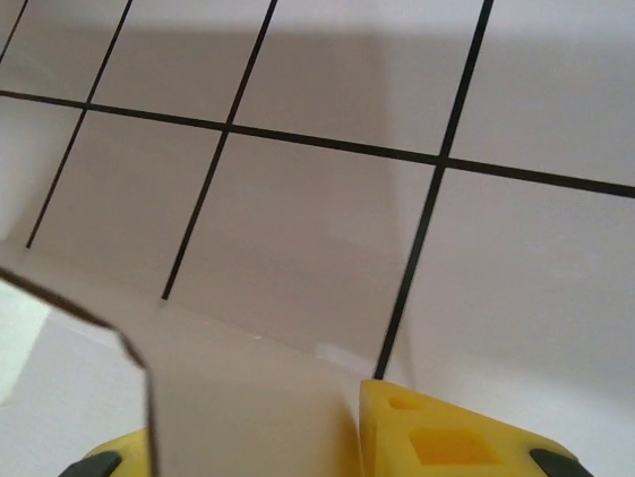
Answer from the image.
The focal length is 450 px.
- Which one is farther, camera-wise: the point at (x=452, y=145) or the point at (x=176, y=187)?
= point at (x=176, y=187)
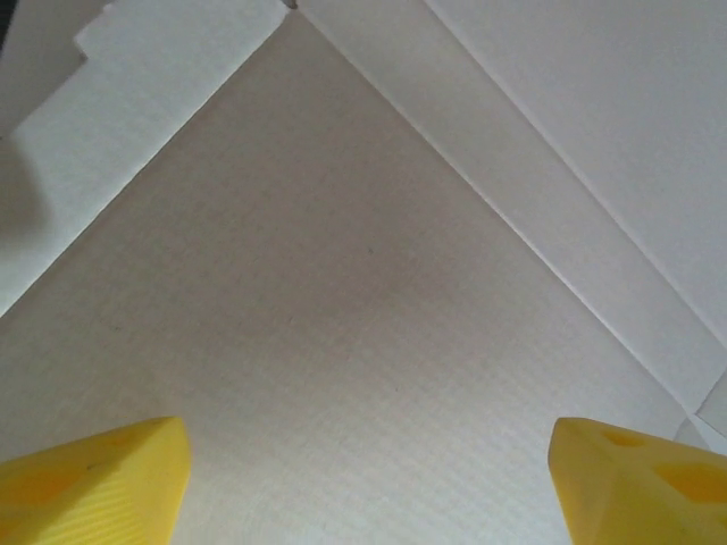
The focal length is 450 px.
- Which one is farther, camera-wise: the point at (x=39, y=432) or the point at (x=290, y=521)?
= point at (x=290, y=521)
